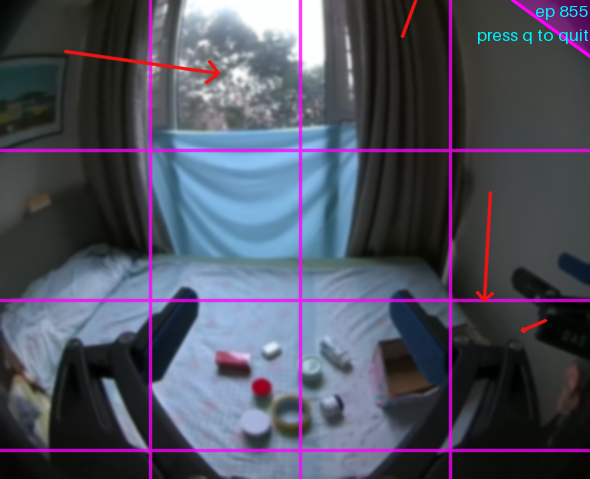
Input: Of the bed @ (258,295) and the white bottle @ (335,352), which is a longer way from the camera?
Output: bed
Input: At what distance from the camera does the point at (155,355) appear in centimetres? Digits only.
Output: 6.7
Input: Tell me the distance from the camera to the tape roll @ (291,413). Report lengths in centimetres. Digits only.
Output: 42.5
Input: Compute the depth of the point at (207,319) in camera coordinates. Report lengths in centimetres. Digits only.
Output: 72.3
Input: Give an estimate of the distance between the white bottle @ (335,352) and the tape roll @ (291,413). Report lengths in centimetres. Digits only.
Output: 21.9
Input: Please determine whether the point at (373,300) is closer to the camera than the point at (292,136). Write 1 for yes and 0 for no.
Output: 1
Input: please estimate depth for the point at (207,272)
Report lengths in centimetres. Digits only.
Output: 97.9
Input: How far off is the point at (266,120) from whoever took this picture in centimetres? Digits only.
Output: 111.4
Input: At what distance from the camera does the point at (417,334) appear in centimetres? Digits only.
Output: 8.3
